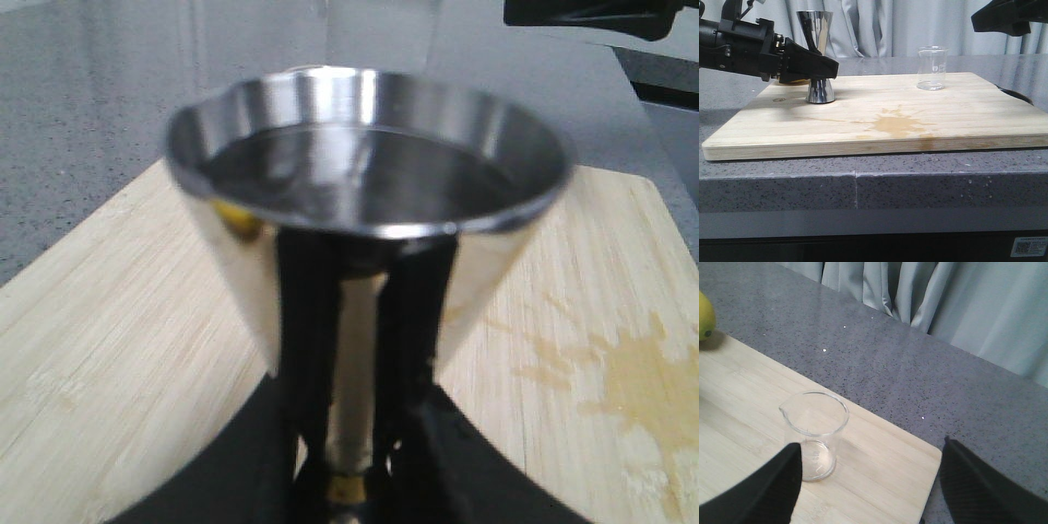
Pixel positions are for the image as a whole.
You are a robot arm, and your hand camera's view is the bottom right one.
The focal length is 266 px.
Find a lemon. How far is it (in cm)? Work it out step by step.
Location: (706, 316)
Opposite edges: (707, 297), (707, 338)
Apparent span = 338 - 297 = 41 px
Real span ~ 5.1 cm
Depth = focal length * real span / apparent span = 266 * 5.1 / 41 = 33.1 cm
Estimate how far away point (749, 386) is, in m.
0.297
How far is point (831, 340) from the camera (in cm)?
45.7
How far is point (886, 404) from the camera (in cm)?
35.8
